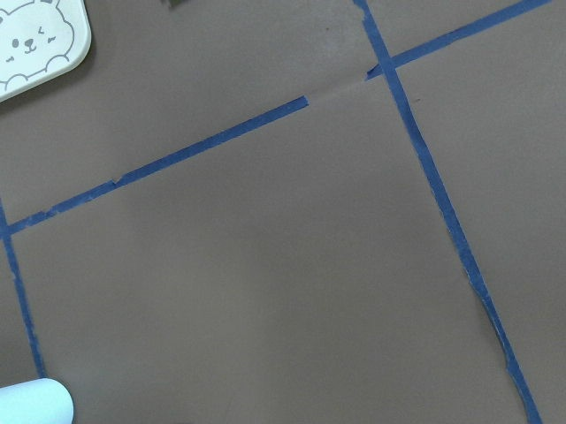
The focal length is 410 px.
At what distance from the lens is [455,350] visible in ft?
1.040

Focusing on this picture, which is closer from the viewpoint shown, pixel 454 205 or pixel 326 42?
pixel 454 205

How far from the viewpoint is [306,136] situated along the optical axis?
353mm

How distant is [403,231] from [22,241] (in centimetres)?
36.1

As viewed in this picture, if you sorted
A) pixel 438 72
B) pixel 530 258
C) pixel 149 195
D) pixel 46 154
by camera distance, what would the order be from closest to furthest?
pixel 530 258
pixel 438 72
pixel 149 195
pixel 46 154

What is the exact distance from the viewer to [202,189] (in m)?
0.368

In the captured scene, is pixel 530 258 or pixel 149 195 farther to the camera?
pixel 149 195

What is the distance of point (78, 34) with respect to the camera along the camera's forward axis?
15.86 inches

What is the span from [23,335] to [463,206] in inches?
16.50

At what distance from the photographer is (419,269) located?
1.071 feet

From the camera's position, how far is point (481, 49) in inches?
12.95

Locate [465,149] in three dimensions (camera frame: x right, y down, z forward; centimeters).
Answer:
(14.5, -4.9, 32.6)

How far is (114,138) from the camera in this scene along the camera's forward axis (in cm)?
39.0

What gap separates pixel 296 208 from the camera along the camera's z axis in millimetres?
350

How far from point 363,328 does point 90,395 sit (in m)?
0.257

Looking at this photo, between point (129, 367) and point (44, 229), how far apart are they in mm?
157

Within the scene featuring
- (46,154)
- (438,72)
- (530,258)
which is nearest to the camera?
(530,258)

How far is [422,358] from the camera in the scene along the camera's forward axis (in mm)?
321

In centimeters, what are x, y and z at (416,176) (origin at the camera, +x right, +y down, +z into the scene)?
(10.7, -2.8, 33.2)

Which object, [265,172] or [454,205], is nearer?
[454,205]

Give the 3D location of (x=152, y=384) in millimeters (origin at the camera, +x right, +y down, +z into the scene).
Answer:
(-117, 155, 364)

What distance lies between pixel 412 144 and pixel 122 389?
333 millimetres

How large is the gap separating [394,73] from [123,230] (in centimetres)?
27.9
